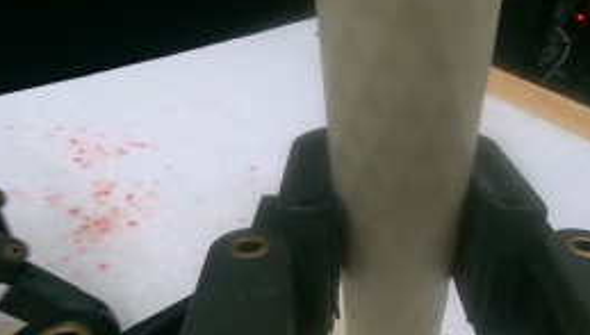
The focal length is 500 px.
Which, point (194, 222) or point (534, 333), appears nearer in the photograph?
point (534, 333)

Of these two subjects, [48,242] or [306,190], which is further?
[48,242]

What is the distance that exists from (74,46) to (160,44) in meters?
0.193

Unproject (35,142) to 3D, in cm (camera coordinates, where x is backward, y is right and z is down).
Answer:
(-35.5, -17.4, -1.7)

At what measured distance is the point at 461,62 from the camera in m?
0.063

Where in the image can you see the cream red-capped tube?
(404,110)

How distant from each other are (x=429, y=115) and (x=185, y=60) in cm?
43.0

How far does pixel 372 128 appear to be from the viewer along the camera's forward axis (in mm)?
70

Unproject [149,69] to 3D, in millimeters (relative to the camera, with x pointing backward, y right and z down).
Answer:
(-454, -128, -87)

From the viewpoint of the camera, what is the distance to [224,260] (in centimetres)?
6.9

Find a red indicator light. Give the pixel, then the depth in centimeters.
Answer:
(582, 17), 174.2 centimeters

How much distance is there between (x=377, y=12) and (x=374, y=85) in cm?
1.0

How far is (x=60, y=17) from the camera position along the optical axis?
98.2cm

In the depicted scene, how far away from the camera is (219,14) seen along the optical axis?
48.52 inches

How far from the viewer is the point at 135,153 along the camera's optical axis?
34.7cm

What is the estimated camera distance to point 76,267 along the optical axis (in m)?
0.265

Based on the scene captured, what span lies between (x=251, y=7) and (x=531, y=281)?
1.302m

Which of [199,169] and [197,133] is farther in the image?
[197,133]

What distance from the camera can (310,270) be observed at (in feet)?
0.261
